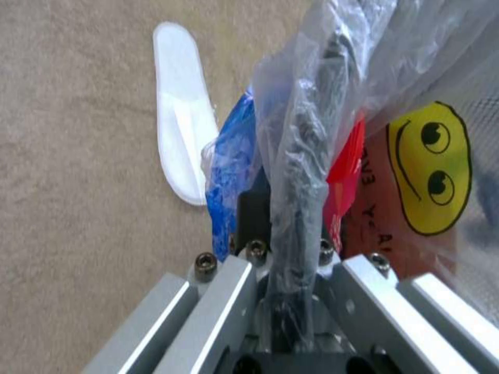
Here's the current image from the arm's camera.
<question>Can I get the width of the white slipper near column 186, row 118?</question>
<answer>4 in, roughly.</answer>
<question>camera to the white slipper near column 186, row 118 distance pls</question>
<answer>I'd estimate 17 in.</answer>
